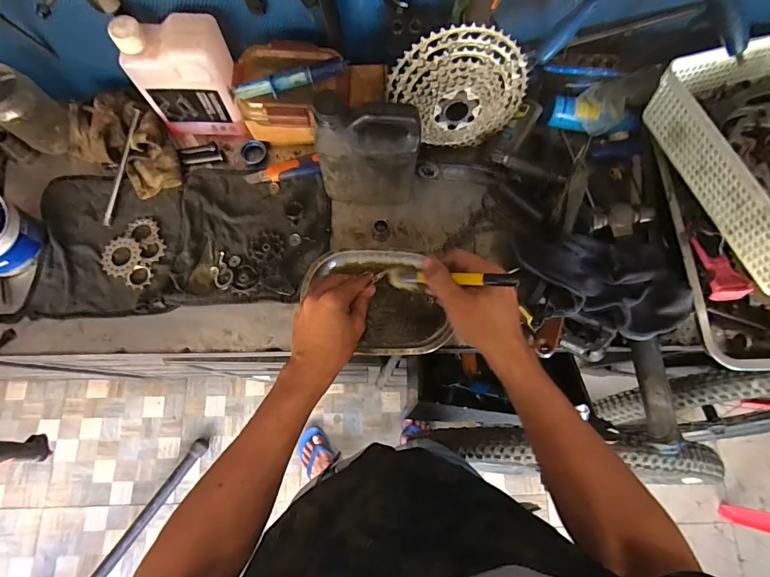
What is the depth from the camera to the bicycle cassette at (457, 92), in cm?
55.4
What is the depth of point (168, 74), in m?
0.53
